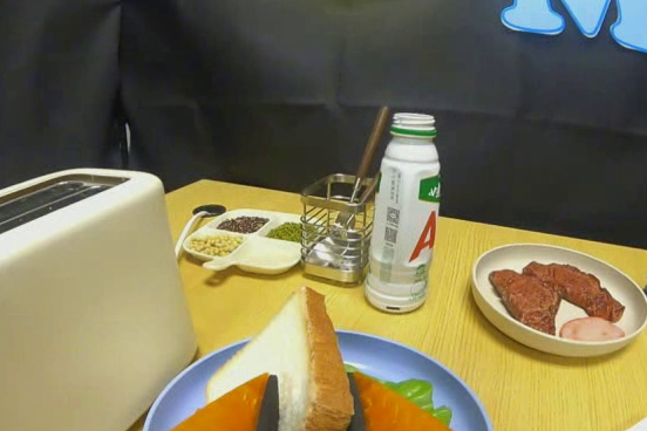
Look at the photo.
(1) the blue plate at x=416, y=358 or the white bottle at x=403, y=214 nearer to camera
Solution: the blue plate
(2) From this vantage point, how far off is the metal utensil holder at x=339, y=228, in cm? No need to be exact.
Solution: 41 cm
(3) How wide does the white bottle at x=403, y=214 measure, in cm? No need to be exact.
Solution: 5 cm
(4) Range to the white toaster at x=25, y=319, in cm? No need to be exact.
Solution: 13 cm
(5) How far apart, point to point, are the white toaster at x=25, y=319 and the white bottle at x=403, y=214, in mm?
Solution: 283 mm
